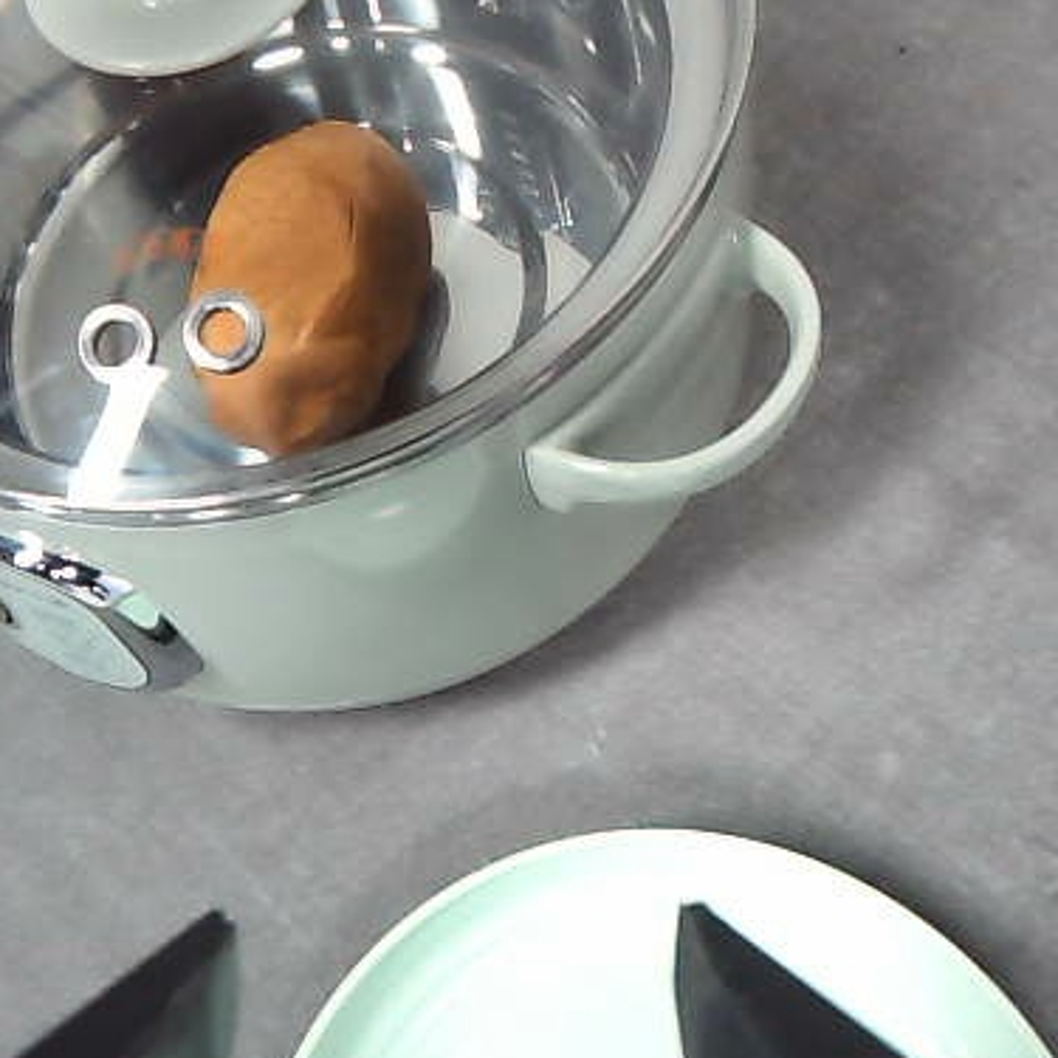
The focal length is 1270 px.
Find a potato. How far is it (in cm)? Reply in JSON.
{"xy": [317, 227], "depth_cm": 31.8}
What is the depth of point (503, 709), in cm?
37.3
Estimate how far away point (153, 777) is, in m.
0.382
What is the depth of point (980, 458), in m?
0.379
